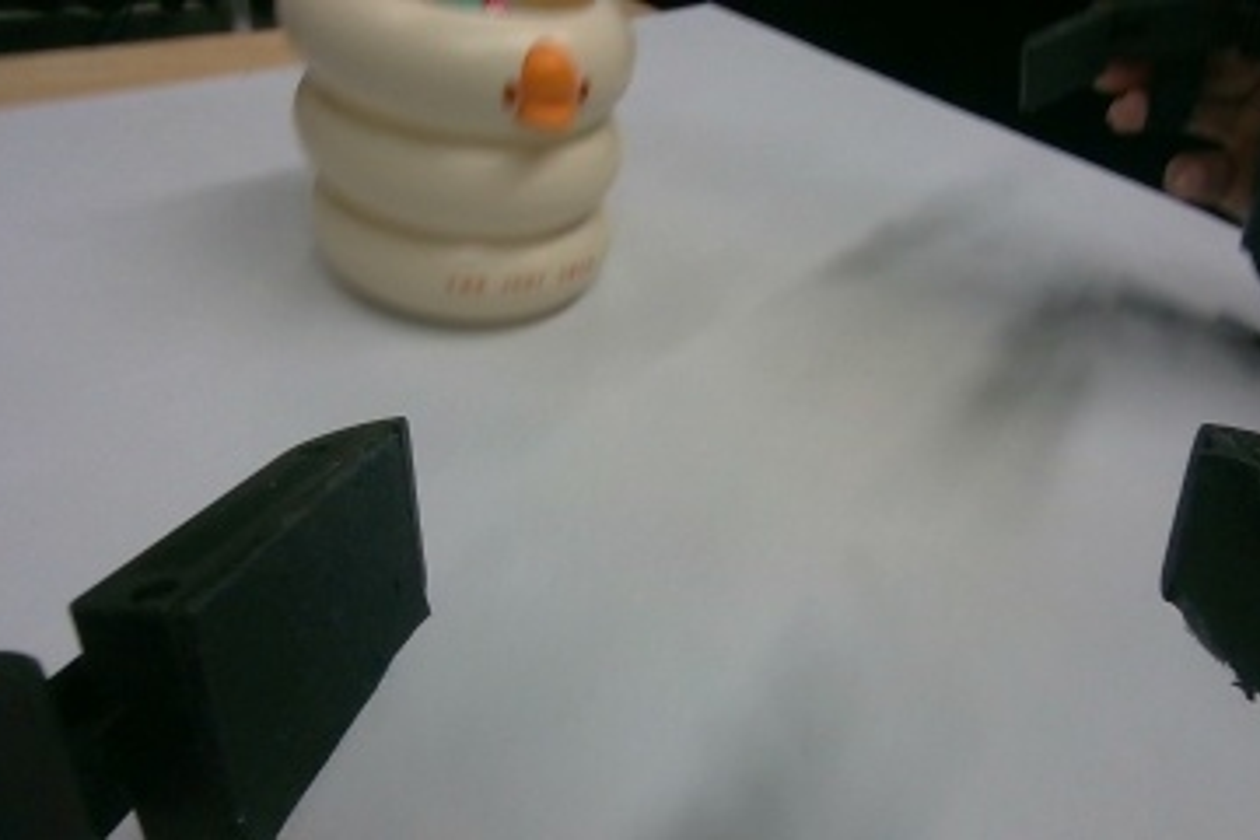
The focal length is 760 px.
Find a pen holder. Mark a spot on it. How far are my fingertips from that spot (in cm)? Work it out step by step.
Where the fingertips would meet: at (785, 471), depth ≈ 11.4 cm
Pen holder: at (456, 96), depth ≈ 20.0 cm
Forward = object depth - fingertip depth = 20.0 - 11.4 = 8.6 cm
Right of the fingertips ≈ -7.9 cm
Down from the fingertips ≈ -9.3 cm
Straight-line distance = √(forward² + right² + down²) = √(8.6² + (-7.9)² + (-9.3)²) = 14.9 cm
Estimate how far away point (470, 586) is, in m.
0.189
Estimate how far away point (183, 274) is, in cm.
24.9
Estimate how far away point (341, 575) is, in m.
0.072
